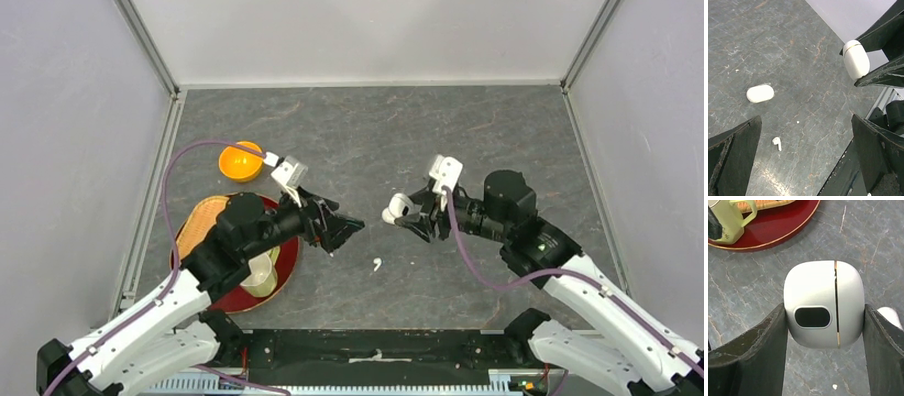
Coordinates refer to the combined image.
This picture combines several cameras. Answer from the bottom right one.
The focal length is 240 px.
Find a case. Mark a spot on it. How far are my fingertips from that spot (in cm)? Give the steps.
Where the fingertips would meet: pixel (826, 311), depth ≈ 14.9 cm
Case: pixel (823, 304), depth ≈ 12.3 cm
Forward = object depth - fingertip depth = 12.3 - 14.9 = -2.6 cm
Right of the fingertips ≈ -0.1 cm
Down from the fingertips ≈ -0.7 cm
Total distance = √(forward² + right² + down²) = √((-2.6)² + (-0.1)² + (-0.7)²) = 2.7 cm
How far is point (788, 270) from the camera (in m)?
0.435
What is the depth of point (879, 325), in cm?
10.8
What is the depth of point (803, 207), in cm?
48.9
